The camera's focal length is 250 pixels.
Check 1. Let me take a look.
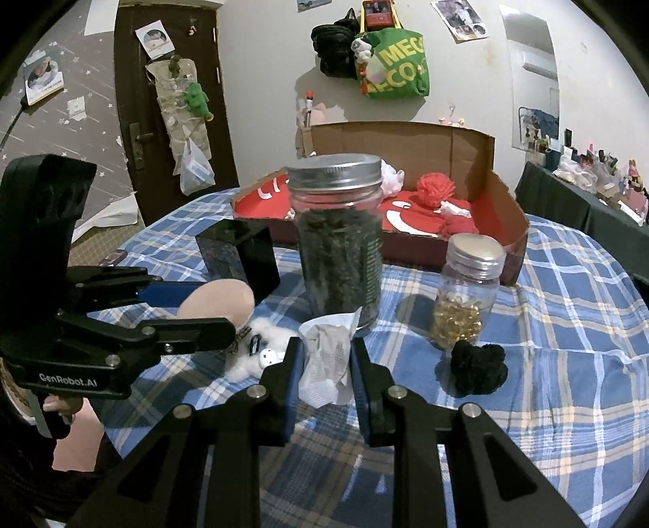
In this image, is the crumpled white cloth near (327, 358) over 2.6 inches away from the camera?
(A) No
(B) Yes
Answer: (B) Yes
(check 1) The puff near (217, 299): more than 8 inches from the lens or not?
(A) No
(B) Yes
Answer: (A) No
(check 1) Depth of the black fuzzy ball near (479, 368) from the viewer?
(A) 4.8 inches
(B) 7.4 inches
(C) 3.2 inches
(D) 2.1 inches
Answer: (A) 4.8 inches
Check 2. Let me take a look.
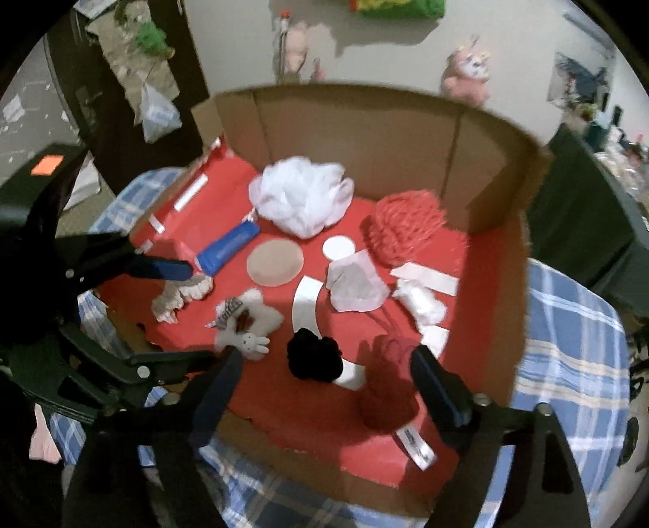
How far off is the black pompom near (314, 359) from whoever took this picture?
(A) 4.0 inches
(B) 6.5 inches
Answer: (B) 6.5 inches
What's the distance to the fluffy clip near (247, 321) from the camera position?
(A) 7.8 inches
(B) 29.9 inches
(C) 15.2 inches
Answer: (A) 7.8 inches
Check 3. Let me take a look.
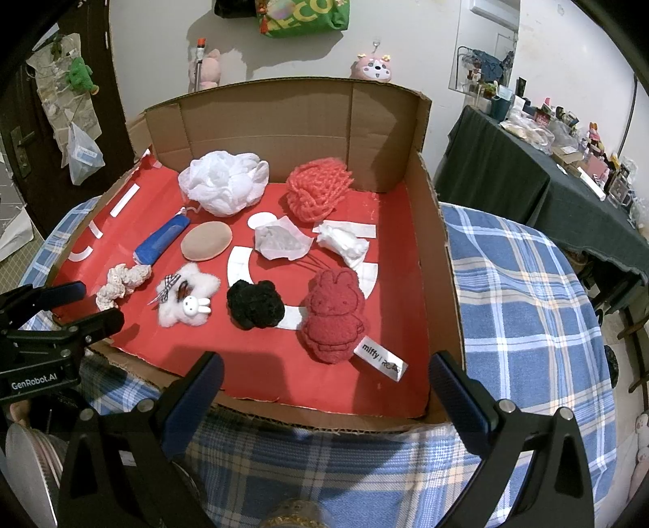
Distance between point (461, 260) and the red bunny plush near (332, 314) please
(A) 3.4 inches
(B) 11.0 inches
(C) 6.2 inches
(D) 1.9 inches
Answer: (C) 6.2 inches
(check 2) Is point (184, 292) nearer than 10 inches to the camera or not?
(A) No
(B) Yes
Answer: (B) Yes
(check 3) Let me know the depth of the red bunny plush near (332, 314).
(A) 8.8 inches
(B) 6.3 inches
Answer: (B) 6.3 inches
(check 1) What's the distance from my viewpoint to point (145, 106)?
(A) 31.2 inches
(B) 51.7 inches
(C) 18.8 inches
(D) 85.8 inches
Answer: (A) 31.2 inches
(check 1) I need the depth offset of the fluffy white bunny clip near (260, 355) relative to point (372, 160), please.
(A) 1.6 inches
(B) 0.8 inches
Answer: (A) 1.6 inches
